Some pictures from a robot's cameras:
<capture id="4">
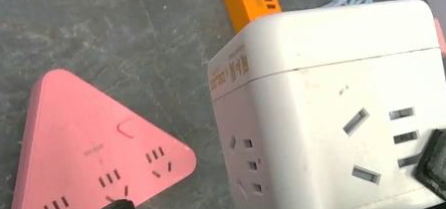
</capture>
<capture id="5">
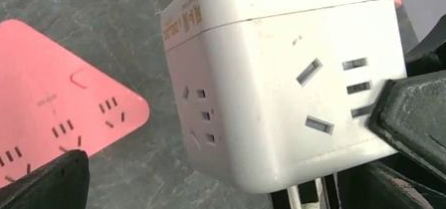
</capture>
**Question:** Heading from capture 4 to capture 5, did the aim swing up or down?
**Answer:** down

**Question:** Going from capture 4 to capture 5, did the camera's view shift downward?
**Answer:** yes

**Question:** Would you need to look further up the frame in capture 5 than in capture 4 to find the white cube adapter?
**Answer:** yes

